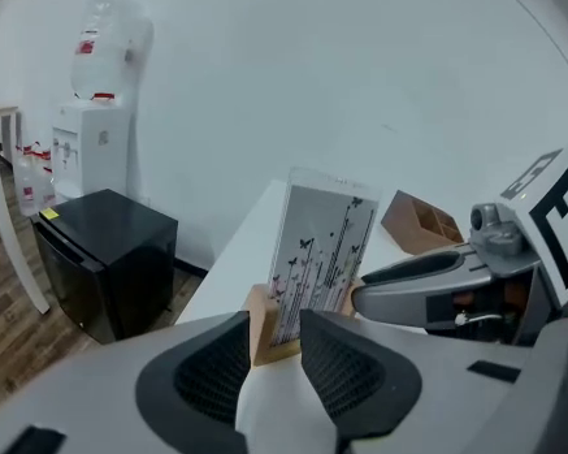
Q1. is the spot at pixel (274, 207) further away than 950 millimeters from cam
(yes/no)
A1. No

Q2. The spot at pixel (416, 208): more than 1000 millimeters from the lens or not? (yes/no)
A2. No

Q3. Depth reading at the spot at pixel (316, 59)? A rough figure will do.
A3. 584 millimeters

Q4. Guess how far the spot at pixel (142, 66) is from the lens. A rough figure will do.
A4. 614 millimeters

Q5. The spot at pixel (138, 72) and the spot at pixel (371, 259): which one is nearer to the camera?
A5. The spot at pixel (371, 259)

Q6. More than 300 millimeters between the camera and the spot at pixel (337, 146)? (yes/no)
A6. Yes

